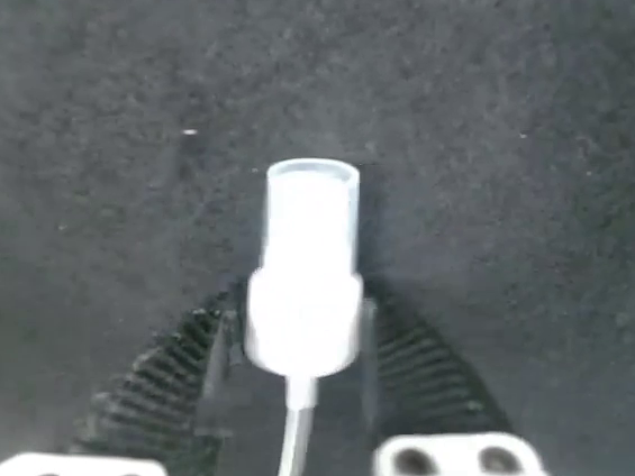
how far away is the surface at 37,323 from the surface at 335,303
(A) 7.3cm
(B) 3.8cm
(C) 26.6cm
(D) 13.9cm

A

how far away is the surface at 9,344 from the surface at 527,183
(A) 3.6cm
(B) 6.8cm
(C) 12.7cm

C

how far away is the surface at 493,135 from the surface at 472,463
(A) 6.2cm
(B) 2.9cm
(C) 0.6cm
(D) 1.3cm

A

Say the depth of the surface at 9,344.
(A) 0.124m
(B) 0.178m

A

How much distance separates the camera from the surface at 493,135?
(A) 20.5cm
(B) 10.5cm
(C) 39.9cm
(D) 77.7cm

B

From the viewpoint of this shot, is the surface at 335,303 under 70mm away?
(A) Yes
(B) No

B

